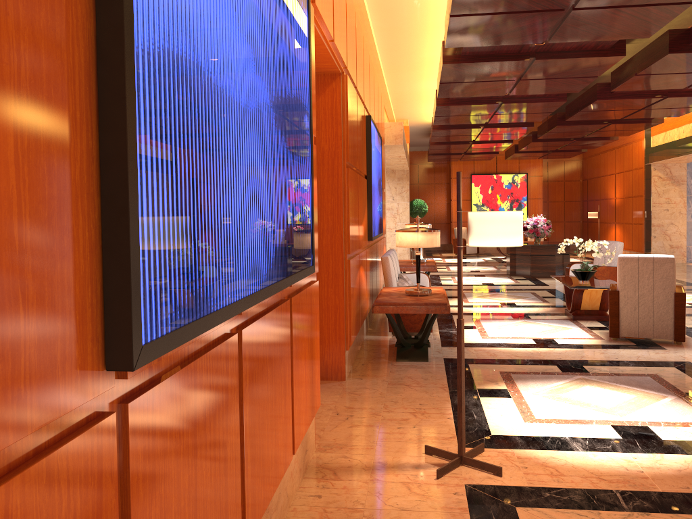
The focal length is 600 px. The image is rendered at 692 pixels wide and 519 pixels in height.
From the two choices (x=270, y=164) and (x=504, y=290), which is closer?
(x=270, y=164)

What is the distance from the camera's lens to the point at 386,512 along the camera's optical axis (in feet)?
9.39

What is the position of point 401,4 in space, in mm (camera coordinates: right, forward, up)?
(720, 7828, 3022)

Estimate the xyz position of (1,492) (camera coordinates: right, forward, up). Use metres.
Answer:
(-0.50, 0.86, -0.37)

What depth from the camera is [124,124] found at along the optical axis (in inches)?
44.2

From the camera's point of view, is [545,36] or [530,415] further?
[545,36]

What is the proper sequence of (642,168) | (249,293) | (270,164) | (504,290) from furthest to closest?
(642,168) → (504,290) → (270,164) → (249,293)

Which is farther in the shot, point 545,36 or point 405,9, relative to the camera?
point 405,9

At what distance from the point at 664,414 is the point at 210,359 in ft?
12.1

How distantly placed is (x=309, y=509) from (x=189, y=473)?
1.54 metres

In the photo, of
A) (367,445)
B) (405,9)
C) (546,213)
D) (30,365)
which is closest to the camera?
(30,365)

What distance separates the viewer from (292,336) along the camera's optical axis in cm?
283

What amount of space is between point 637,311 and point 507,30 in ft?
10.8

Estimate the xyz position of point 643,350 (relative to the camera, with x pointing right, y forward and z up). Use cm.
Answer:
(304, 614, -118)

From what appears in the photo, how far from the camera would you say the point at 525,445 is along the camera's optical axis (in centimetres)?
367

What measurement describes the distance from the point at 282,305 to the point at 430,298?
342 centimetres

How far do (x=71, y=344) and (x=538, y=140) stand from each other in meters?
15.9

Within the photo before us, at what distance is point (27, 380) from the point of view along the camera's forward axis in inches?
36.2

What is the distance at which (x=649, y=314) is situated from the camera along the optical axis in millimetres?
6404

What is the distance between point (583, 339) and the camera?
22.0ft

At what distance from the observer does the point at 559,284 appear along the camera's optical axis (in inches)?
467

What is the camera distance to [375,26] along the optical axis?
28.6ft

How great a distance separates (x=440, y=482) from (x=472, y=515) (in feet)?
1.18
